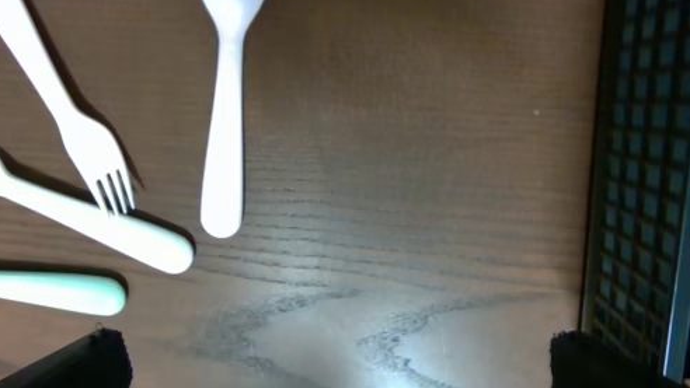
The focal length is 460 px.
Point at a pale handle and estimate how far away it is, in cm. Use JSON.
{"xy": [223, 167], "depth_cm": 23.9}
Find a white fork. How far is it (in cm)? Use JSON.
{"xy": [89, 142], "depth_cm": 23.4}
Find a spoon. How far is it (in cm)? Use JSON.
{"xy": [70, 292], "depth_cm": 25.0}
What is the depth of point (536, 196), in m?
0.242
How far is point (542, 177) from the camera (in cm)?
24.1
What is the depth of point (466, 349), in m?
0.259
